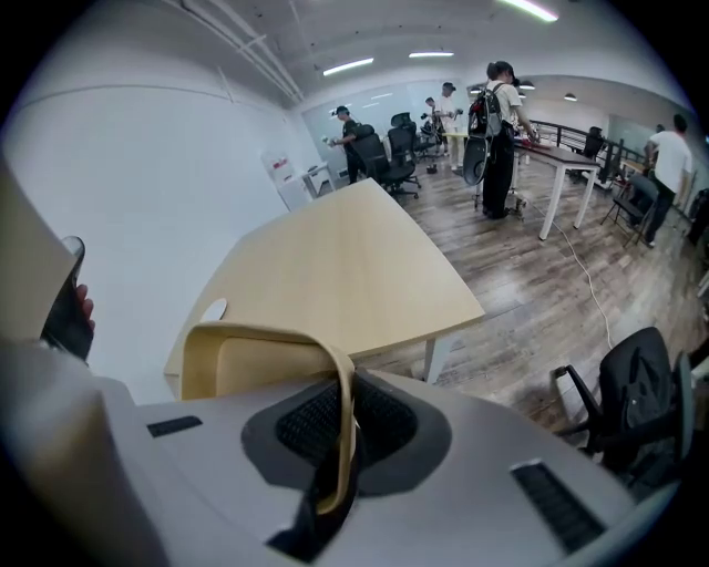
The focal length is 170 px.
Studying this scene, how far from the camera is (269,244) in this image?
68.7 centimetres

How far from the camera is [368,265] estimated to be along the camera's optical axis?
36.4cm

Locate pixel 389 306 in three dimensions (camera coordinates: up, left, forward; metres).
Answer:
(-0.035, -0.059, 0.276)

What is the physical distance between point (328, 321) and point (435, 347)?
236mm

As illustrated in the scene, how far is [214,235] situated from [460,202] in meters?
2.442

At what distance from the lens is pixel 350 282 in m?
0.345

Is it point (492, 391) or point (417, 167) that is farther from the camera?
point (417, 167)

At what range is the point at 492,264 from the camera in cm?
105.0

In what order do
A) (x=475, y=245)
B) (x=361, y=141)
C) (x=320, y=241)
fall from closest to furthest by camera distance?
(x=320, y=241) < (x=475, y=245) < (x=361, y=141)

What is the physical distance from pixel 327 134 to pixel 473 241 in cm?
444.8

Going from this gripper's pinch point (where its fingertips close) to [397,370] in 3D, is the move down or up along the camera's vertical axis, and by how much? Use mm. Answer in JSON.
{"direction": "down", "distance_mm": 411}

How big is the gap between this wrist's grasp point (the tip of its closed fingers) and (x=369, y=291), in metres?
0.213

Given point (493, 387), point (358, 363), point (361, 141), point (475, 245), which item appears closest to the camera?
point (493, 387)

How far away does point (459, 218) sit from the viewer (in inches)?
59.89

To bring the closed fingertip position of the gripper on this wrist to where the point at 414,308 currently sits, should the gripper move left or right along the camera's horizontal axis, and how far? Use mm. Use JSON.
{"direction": "right", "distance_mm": 103}

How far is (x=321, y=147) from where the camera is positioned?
366.2cm

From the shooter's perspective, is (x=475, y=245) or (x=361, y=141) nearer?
(x=475, y=245)

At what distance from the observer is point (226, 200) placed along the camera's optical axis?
945mm

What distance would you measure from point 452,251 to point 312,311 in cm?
134.5

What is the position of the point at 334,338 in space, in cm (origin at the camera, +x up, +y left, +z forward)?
(-8.8, 3.4, 27.0)

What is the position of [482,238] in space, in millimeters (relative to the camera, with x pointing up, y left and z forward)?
(417, -1135, 1241)

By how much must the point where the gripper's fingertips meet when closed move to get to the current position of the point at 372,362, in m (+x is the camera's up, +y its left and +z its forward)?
(-0.394, -0.113, 0.807)

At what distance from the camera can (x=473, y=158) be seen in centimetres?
104.6

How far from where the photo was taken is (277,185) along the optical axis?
1.727 metres

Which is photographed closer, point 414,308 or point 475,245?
point 414,308

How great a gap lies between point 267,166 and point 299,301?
203.1 cm

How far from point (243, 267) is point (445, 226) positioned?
1.722m
